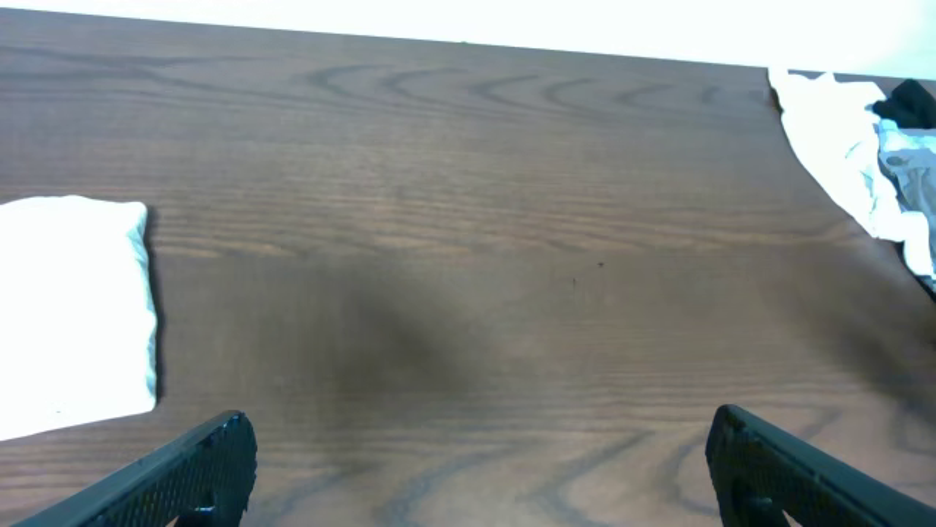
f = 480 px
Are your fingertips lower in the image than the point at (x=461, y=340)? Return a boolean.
True.

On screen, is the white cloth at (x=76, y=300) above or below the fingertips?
Above.

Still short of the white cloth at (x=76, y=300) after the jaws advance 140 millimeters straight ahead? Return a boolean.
True

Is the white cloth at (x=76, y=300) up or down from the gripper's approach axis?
Down.

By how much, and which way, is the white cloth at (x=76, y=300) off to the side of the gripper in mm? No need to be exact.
Left by 282 millimeters.

